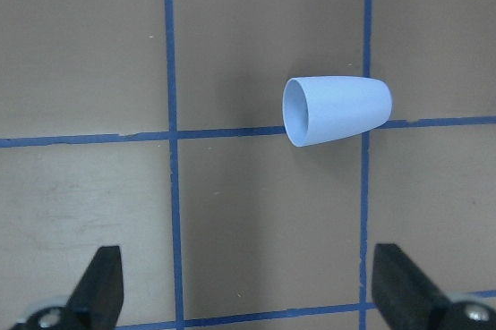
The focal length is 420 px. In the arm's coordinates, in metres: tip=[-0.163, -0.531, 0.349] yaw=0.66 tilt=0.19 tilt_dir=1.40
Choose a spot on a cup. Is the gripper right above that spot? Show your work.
Cup: at (326, 108)
Spot straight below the gripper: (192, 161)
Error right in the picture ≈ 0.137 m
Error up in the picture ≈ 0.061 m
Picture right, in the arm's axes = (cos(yaw), sin(yaw)) = (cos(0.66), sin(0.66)) = (0.790, 0.613)
Picture up, in the arm's axes = (-sin(yaw), cos(yaw)) = (-0.613, 0.790)
Move = error right × picture right + error up × picture up = 0.137 × (0.790, 0.613) + 0.061 × (-0.613, 0.790) = (0.071, 0.132) m
New position = tip + move = (-0.163, -0.531) + (0.071, 0.132) = (-0.092, -0.399) m
Distance to move = √(0.071² + 0.132²) = 0.150 m
Lined up (within 0.02 m)? 0.150 ≥ 0.02, so no
